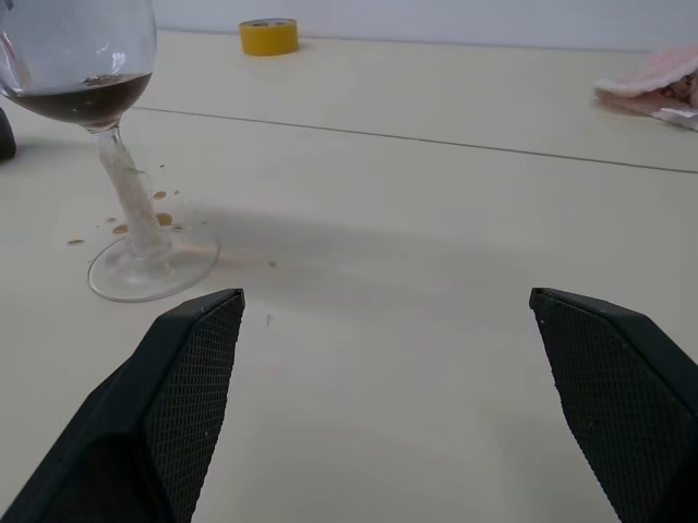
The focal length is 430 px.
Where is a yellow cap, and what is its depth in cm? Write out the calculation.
Position in the image: (269, 37)
Opposite edges: (242, 40), (297, 34)
Size in the image = √((297 − 242)² + (40 − 34)²) = 55 px
Real size ≈ 7.9 cm
Distance from the camera = focal length × real size / size in the image = 430 × 7.9 / 55 = 61.8 cm
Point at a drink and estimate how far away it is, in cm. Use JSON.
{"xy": [95, 104], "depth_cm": 17.1}
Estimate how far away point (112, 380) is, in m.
0.06
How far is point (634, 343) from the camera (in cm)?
6.9
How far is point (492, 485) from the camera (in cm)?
10.6
